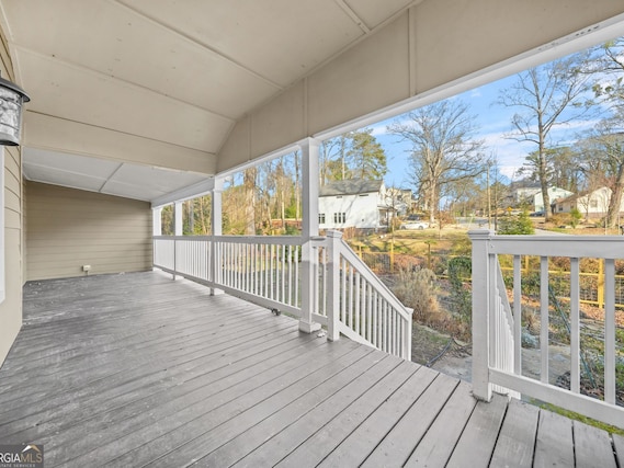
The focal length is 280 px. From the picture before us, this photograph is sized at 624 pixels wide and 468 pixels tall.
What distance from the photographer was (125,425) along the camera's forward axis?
1554 millimetres

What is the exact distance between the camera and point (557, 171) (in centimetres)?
509

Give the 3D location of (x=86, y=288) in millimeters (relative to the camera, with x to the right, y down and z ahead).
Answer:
(-4259, 1044, 5558)

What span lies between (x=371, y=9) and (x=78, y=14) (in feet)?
7.55

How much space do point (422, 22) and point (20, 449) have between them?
11.3 ft

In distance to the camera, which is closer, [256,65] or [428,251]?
[256,65]

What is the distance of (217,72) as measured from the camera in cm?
304

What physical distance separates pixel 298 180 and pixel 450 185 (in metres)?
4.75

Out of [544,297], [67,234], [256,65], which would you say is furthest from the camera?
[67,234]

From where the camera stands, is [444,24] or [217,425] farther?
[444,24]

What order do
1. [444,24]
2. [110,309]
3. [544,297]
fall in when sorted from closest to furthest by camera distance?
[544,297] → [444,24] → [110,309]

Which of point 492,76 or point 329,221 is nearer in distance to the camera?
point 492,76

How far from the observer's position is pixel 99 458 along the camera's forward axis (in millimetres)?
1319

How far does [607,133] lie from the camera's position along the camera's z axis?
14.5 feet

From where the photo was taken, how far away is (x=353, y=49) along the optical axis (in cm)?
254

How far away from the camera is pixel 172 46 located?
2.64m

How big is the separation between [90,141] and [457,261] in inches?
288

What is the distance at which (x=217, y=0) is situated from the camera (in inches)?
83.9

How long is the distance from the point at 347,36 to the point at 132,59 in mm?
2069

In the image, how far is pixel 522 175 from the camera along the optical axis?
574 cm

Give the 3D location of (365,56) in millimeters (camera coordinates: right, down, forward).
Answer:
(477, -1548, 2444)

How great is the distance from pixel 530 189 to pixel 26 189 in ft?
36.1

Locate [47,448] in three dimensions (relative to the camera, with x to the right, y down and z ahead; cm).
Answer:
(-124, 101, 139)
